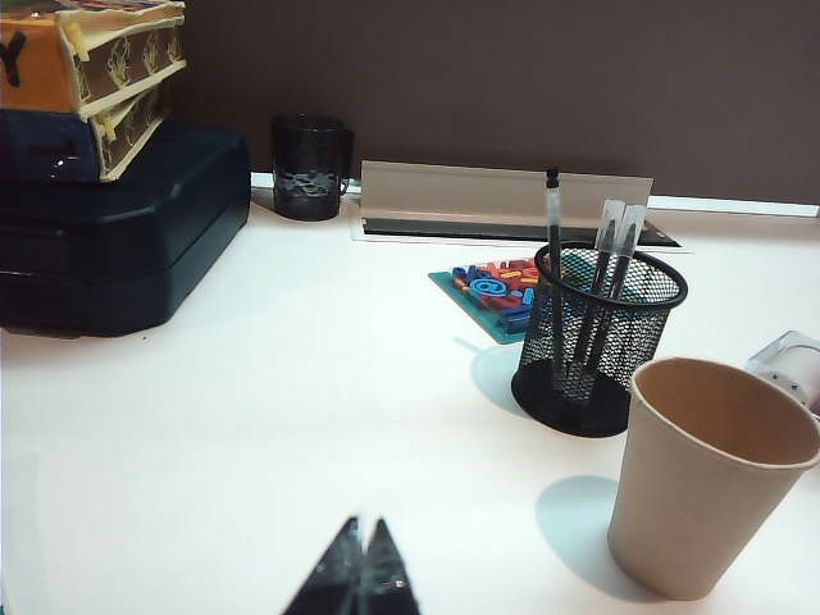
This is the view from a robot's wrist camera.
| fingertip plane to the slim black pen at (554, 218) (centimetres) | 28.2 |
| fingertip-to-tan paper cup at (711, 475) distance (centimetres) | 18.2 |
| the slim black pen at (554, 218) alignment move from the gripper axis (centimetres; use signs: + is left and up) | [-9.0, -4.7] |
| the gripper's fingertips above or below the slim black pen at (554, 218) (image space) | below |
